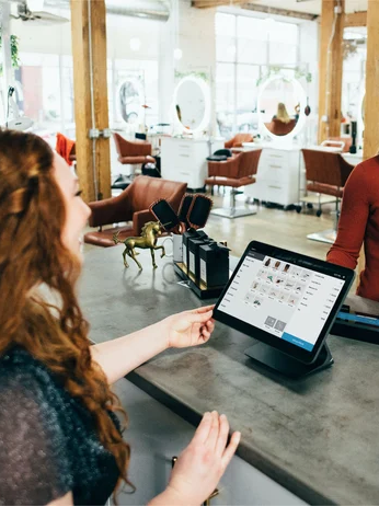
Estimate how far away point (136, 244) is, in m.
2.488
